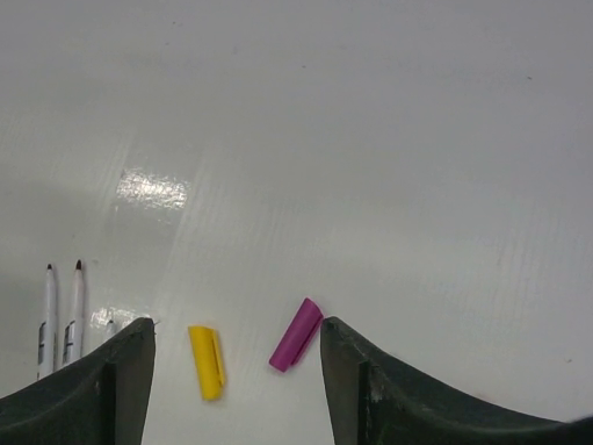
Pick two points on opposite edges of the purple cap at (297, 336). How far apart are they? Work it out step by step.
Real size ~ 4.0 cm
Endpoints: (279, 370), (316, 305)
Size in pixels = sqrt((316 - 279)**2 + (370 - 305)**2) = 75 px
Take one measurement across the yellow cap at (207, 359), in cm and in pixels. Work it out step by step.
Real size ~ 4.0 cm
Endpoints: (201, 327), (216, 398)
Size in pixels = sqrt((216 - 201)**2 + (398 - 327)**2) = 73 px
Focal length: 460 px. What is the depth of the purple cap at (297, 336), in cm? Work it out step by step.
Depth = focal length * real size / size in pixels = 460 * 4.0 / 75 = 24.5 cm
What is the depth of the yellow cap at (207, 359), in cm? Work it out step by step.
Depth = focal length * real size / size in pixels = 460 * 4.0 / 73 = 25.2 cm
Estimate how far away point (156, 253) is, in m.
0.278
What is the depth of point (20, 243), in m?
0.293
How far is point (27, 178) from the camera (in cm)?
30.2
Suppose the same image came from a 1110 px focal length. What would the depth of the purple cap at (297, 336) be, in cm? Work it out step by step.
Depth = focal length * real size / size in pixels = 1110 * 4.0 / 75 = 59.2 cm
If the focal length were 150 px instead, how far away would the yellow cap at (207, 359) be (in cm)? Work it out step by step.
Depth = focal length * real size / size in pixels = 150 * 4.0 / 73 = 8.2 cm
